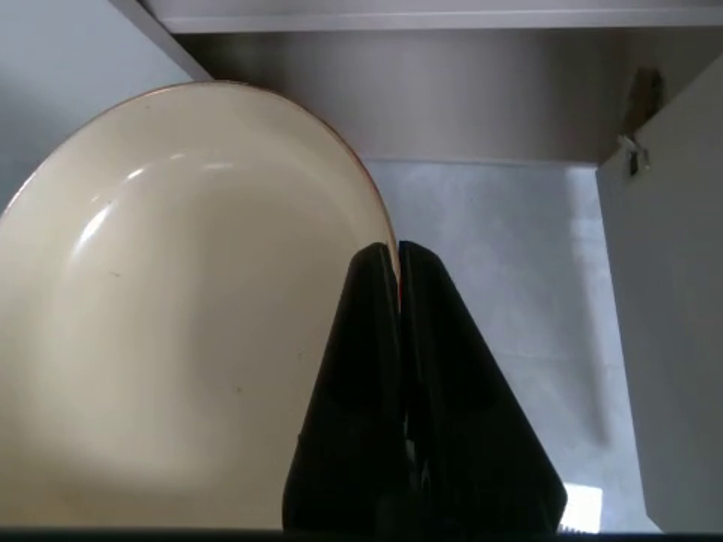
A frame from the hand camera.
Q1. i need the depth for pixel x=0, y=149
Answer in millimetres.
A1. 652 millimetres

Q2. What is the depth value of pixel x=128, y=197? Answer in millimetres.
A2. 176 millimetres

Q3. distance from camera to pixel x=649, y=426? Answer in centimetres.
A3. 46.0 centimetres

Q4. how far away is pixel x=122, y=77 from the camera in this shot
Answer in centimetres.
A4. 39.9 centimetres

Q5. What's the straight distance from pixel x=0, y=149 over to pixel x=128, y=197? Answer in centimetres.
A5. 63.3 centimetres

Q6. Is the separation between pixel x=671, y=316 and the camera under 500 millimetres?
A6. Yep

